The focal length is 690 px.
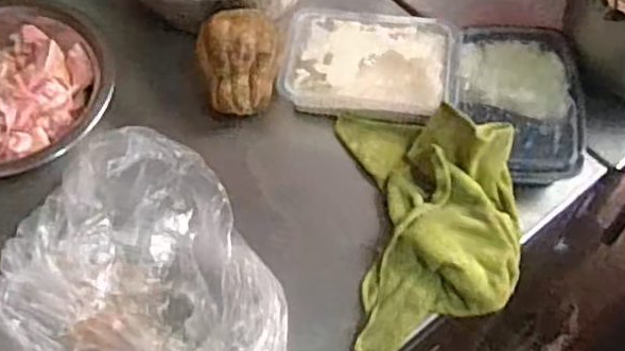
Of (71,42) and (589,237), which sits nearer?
(71,42)

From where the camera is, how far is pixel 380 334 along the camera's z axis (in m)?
0.66

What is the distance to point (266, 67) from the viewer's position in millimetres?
775

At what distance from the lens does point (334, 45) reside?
2.661ft

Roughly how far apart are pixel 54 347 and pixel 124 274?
0.10m

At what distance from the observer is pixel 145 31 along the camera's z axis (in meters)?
0.94

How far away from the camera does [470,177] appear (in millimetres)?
713

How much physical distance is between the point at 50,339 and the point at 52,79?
291 millimetres

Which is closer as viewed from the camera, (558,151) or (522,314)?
(558,151)

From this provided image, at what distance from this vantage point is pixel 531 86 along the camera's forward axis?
2.593ft

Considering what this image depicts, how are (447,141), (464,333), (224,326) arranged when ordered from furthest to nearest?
(464,333) > (447,141) > (224,326)

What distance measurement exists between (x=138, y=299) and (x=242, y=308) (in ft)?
0.35

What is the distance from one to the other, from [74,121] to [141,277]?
7.65 inches

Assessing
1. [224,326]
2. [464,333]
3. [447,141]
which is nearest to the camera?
[224,326]

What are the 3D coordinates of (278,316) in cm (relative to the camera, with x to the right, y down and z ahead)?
(-3.2, 13.5, 65.7)

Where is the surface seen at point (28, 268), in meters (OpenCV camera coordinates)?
(-0.276, 0.091, 0.662)

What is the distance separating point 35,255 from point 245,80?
0.29m

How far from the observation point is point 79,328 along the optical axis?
0.67 meters

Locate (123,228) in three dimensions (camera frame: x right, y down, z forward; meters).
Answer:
(-0.195, 0.055, 0.709)

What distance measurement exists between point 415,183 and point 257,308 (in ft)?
0.73

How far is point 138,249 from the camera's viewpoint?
0.70 meters

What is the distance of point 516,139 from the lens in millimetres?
752
